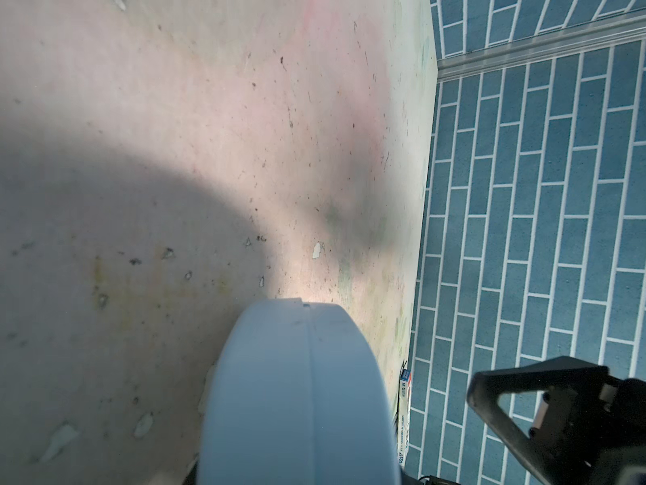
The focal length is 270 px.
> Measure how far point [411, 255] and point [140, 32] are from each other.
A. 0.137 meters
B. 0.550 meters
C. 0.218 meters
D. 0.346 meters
B.
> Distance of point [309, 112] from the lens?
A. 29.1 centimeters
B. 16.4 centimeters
B.
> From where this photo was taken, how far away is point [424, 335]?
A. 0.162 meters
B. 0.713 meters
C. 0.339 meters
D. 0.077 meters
B.
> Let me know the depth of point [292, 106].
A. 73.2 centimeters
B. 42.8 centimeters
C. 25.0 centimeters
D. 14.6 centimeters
D.
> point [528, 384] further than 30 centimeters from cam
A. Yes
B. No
B.
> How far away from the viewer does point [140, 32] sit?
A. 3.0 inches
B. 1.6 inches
A.
